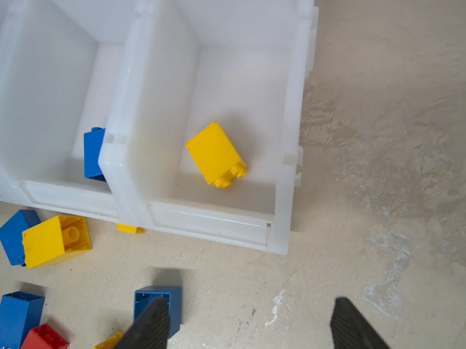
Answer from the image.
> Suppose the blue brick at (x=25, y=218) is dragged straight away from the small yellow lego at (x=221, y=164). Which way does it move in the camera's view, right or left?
left
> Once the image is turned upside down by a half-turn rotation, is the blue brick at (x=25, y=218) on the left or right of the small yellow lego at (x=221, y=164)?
right
